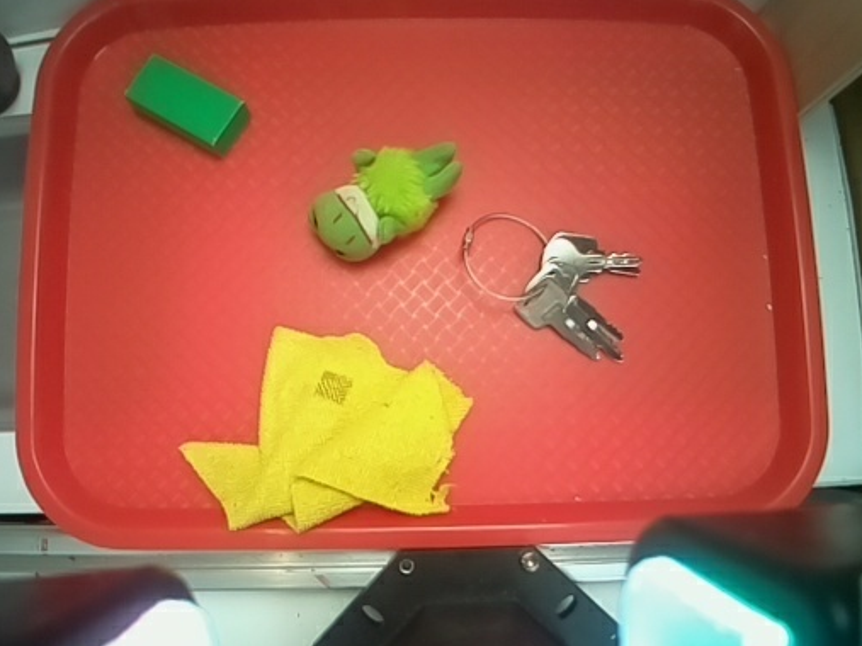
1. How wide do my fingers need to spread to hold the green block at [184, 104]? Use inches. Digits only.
1.3
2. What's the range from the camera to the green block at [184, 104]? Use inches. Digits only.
11.0
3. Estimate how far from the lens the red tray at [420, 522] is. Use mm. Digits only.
263
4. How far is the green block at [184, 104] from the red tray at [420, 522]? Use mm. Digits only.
242
